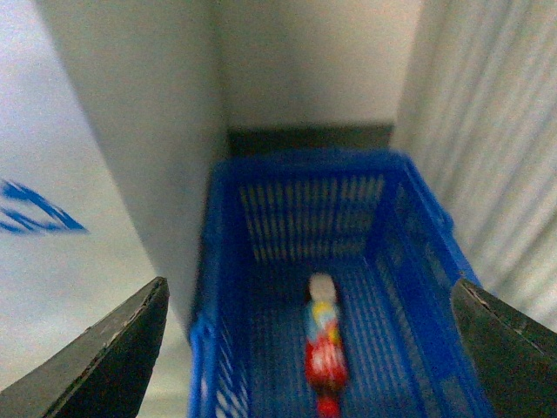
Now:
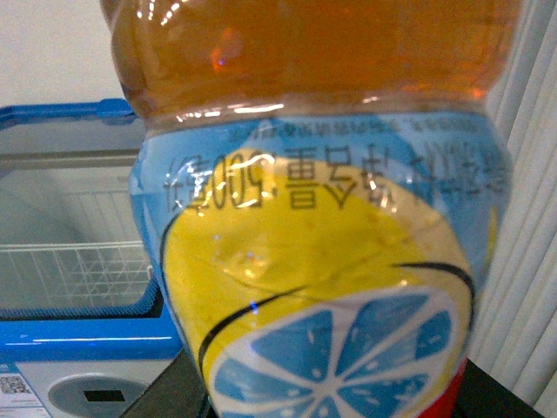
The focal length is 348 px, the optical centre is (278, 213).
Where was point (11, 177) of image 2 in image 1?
out of view
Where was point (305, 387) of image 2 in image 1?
out of view
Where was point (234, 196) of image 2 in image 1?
moved
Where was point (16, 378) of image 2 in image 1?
out of view
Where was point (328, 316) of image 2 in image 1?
out of view
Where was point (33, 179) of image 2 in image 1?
out of view
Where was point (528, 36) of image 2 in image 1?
out of view
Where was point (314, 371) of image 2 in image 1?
out of view
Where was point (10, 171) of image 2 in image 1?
out of view
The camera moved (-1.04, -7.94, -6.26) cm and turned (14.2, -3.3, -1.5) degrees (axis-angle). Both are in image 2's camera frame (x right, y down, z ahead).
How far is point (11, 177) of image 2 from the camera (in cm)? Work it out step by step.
Same point in image 1: out of view, so can't triangulate
Depth ≈ 63.9 cm
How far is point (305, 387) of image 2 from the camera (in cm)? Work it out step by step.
Same point in image 1: out of view, so can't triangulate
Depth ≈ 6.5 cm
